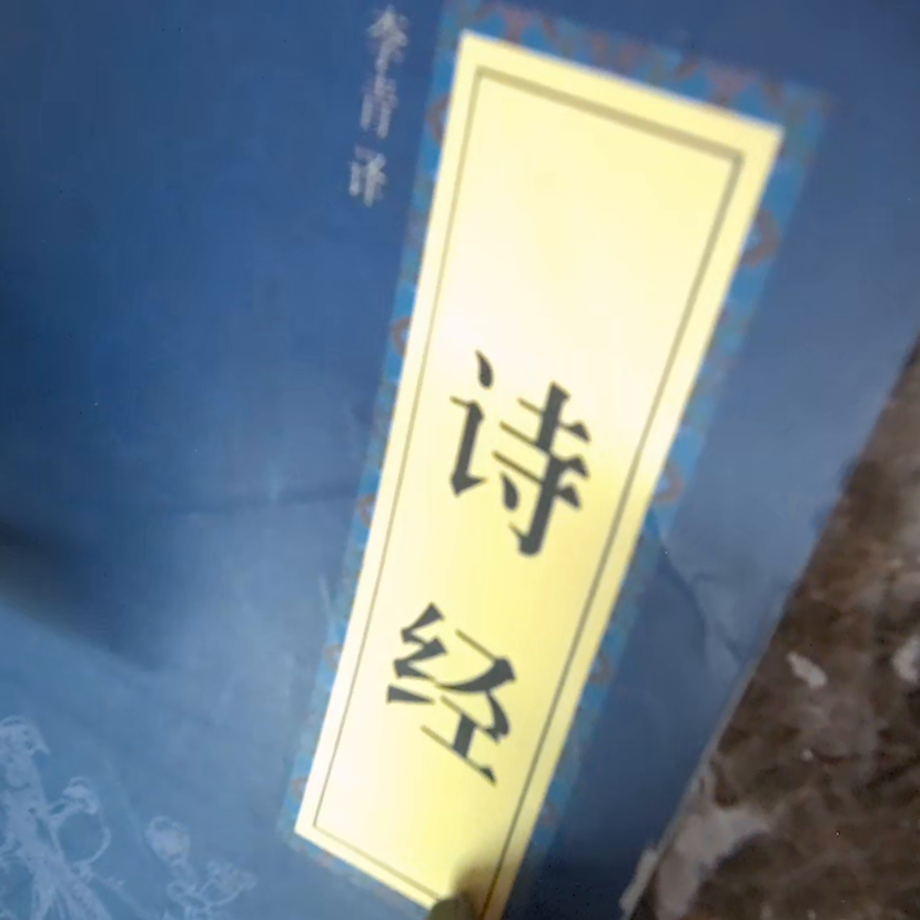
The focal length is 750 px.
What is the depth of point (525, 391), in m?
0.078
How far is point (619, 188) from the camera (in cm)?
7.1
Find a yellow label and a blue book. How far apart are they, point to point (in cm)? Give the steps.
Yellow label: at (600, 181), depth ≈ 7.2 cm
Blue book: at (431, 167), depth ≈ 7.6 cm
Difference across the image ≈ 1.7 cm
Depth difference = 7.6 - 7.2 = 0.4 cm
Total distance = √(difference across the image² + depth difference²) = √(1.7² + 0.4²) = 1.7 cm
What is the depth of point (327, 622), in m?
0.092
